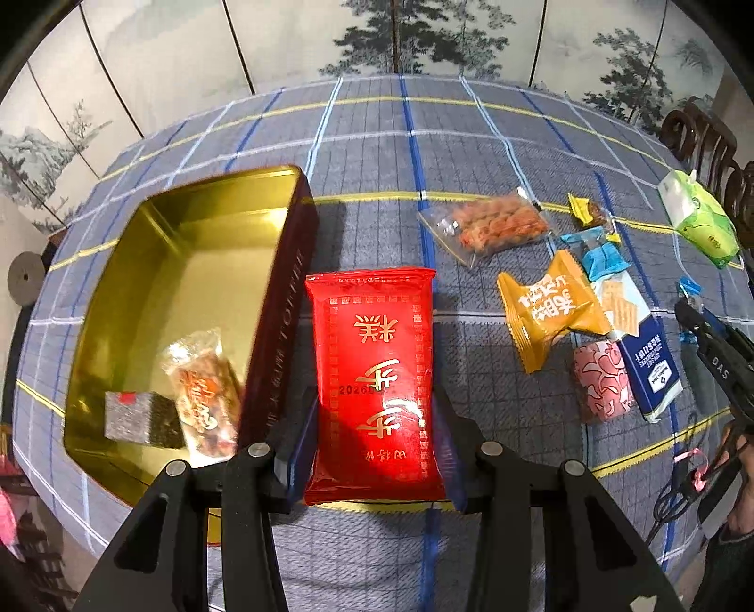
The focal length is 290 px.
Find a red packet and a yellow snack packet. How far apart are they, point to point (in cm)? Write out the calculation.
Red packet: pixel (372, 317), depth ≈ 10.5 cm
Yellow snack packet: pixel (548, 309), depth ≈ 15.0 cm
Gap in the image plane ≈ 10.3 cm
Depth gap = 15.0 − 10.5 = 4.5 cm
Distance = √(gap in the image plane² + depth gap²) = √(10.3² + 4.5²) = 11.2 cm
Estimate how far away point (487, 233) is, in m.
0.182
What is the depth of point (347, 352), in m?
0.104
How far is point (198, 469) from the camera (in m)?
0.067
